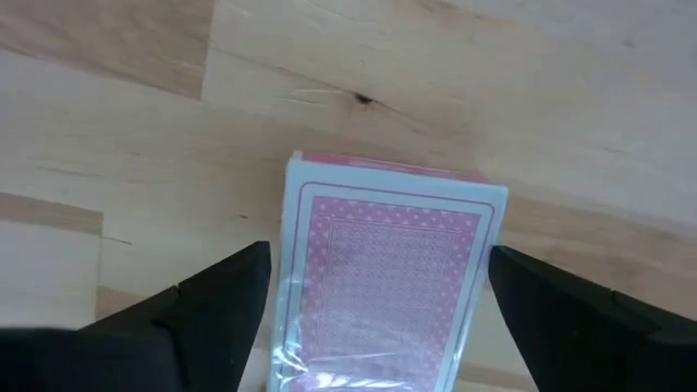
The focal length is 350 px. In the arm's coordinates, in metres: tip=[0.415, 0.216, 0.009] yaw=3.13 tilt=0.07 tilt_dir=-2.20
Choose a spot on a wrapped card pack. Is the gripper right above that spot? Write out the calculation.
Wrapped card pack: at (383, 285)
Spot straight below the gripper: (383, 257)
Gap right in the picture ≈ 0.001 m
Gap up in the picture ≈ -0.009 m
Picture right, in the arm's axes = (cos(yaw), sin(yaw)) = (cos(3.13), sin(3.13)) = (-1.000, 0.012)
Picture up, in the arm's axes = (-sin(yaw), cos(yaw)) = (-0.012, -1.000)
Move = gap right * picture right + gap up * picture up = 0.001 * (-1.000, 0.012) + (-0.009) * (-0.012, -1.000) = (-0.001, 0.009) m
Target = tip + move = (0.415, 0.216) + (-0.001, 0.009) = (0.414, 0.225) m
Length of the move = sqrt((-0.001)^2 + 0.009^2) = 0.009 m
Lined up (within 0.02 m)? 0.009 < 0.02, so yes
